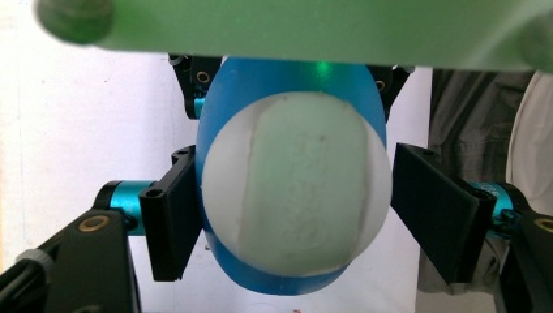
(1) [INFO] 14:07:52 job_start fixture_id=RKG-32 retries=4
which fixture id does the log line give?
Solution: fixture RKG-32
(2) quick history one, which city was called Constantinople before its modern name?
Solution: Istanbul
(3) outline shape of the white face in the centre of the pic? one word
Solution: round
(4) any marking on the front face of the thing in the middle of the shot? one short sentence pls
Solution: A wide pale green band runs down the middle of it.
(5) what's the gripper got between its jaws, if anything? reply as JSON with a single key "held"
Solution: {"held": "smooth blue object with a white front"}
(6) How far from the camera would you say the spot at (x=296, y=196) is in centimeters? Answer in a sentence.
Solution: The camera sees the spot at (x=296, y=196) at a depth of 6.0 cm.
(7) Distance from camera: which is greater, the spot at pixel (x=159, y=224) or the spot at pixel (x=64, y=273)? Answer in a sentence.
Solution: Of the pair the spot at pixel (x=159, y=224) and the spot at pixel (x=64, y=273), the one farther out is the spot at pixel (x=159, y=224).
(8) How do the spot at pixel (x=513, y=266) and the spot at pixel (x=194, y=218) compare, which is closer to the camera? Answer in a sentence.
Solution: Between the spot at pixel (x=194, y=218) and the spot at pixel (x=513, y=266), the nearer to the camera turns out to be the spot at pixel (x=513, y=266).
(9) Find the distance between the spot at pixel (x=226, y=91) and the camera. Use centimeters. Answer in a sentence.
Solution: The range from the camera to the spot at pixel (x=226, y=91) is 9.4 cm.
